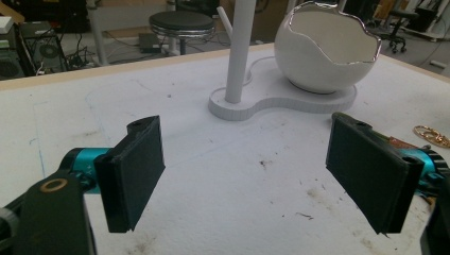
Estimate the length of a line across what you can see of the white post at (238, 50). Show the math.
Actual size ≈ 1.9 cm
Edge pixels: (231, 49), (247, 52)
Apparent size = sqrt((247 - 231)^2 + (52 - 49)^2) = 16 px
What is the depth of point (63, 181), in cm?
6.3
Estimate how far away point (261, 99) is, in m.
0.300
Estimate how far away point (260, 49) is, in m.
0.508
